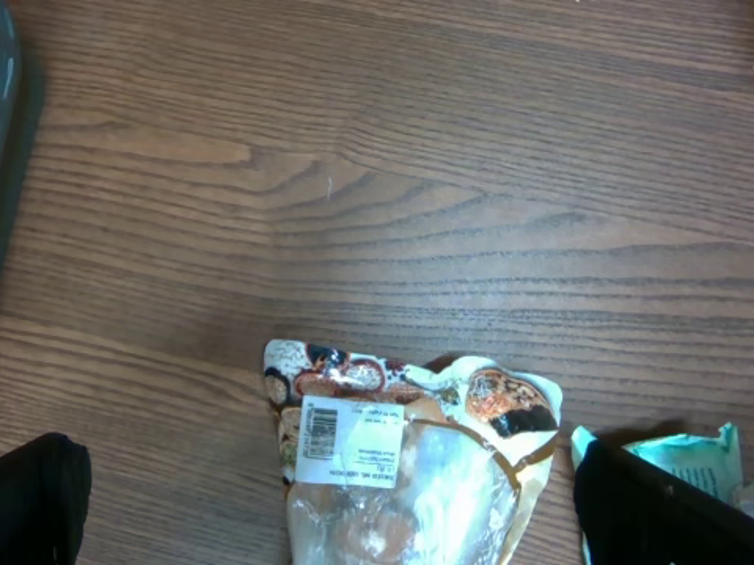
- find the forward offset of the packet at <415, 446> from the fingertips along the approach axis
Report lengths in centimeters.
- 11.9 centimeters
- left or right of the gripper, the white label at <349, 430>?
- right
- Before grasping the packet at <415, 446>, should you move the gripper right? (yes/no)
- yes
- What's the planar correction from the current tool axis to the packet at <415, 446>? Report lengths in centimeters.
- 4.4 centimeters right, 11.0 centimeters down
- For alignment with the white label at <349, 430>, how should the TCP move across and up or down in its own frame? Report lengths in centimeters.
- 1.1 centimeters right, 9.6 centimeters down
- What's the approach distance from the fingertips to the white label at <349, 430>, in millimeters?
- 114 millimeters
